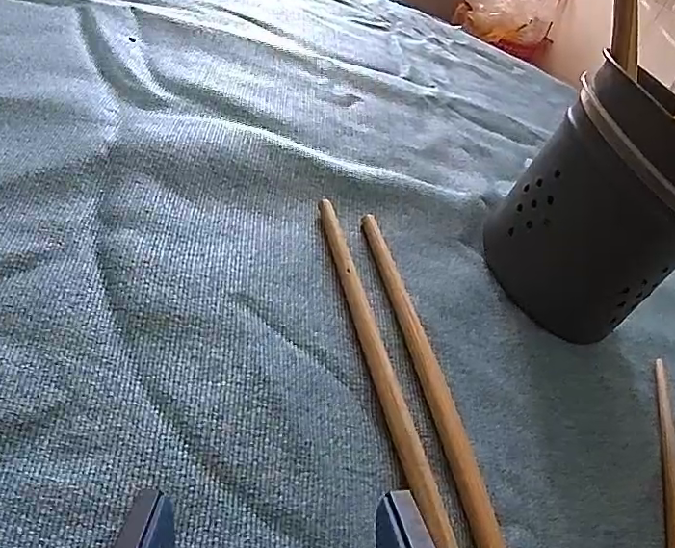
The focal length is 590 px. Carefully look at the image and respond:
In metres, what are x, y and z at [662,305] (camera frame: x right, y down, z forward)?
(0.189, 0.013, 0.307)

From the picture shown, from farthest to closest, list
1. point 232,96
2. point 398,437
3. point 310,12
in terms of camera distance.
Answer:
1. point 310,12
2. point 232,96
3. point 398,437

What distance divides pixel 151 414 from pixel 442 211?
6.49 inches

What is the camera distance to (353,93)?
32.1 centimetres

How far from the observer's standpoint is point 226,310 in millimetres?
170

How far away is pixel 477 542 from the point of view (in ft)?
0.478

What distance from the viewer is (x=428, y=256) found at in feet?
0.770

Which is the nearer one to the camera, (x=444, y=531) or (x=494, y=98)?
(x=444, y=531)

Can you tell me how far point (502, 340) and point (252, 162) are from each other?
0.384 feet

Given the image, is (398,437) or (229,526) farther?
(398,437)

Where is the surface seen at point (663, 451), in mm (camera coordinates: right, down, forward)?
(138, 68, 211)

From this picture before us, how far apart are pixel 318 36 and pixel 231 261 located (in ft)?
0.793

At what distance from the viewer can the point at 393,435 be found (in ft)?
0.527

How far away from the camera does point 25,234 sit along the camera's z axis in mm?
160

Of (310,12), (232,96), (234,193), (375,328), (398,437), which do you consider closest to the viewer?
(398,437)

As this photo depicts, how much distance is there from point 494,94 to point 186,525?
0.400 meters

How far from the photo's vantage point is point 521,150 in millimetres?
364

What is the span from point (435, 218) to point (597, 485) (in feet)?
0.422

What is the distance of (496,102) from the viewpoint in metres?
0.421

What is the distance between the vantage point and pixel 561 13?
3.846 feet

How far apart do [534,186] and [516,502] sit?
123 millimetres

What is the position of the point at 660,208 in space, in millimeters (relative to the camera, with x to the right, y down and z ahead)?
(116, -27, 189)

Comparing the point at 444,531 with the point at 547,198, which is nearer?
the point at 444,531
